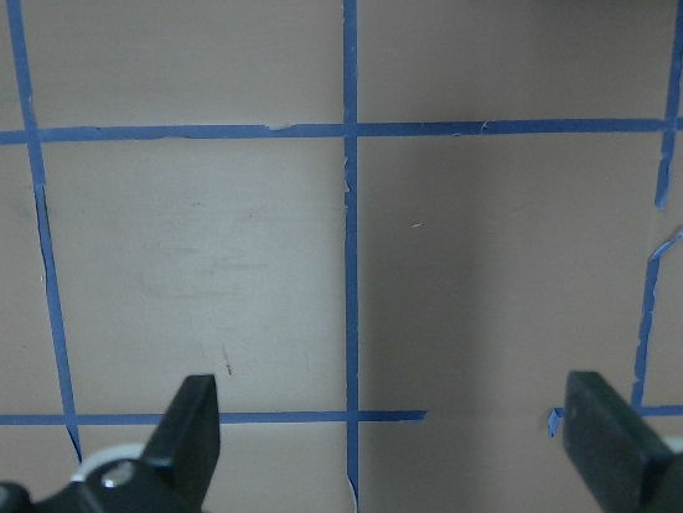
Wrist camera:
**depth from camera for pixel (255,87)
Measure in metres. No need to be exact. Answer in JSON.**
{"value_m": 0.42}

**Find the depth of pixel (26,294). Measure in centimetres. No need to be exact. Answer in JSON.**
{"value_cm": 46}

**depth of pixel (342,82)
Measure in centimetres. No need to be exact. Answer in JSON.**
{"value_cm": 42}

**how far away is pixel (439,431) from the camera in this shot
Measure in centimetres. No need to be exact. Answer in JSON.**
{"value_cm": 49}

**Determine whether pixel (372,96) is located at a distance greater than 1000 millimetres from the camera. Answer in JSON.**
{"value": false}

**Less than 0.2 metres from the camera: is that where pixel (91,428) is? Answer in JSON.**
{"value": false}

